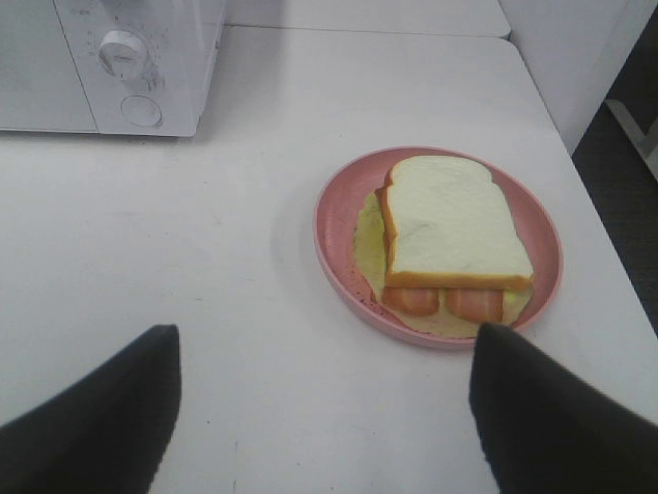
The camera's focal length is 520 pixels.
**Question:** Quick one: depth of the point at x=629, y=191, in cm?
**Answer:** approx. 159.9 centimeters

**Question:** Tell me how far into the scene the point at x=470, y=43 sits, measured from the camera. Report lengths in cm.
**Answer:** approx. 67.9 centimeters

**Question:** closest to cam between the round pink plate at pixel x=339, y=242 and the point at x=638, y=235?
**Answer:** the round pink plate at pixel x=339, y=242

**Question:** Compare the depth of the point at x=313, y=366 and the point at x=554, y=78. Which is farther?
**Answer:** the point at x=554, y=78

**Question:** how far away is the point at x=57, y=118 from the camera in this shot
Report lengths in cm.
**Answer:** approx. 48.7 centimeters

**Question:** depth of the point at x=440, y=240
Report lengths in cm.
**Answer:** approx. 40.1 centimeters

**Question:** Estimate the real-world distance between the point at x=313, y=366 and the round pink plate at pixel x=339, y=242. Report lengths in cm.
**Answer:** approx. 11.4 centimeters

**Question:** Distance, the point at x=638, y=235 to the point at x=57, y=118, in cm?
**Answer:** approx. 151.7 centimeters

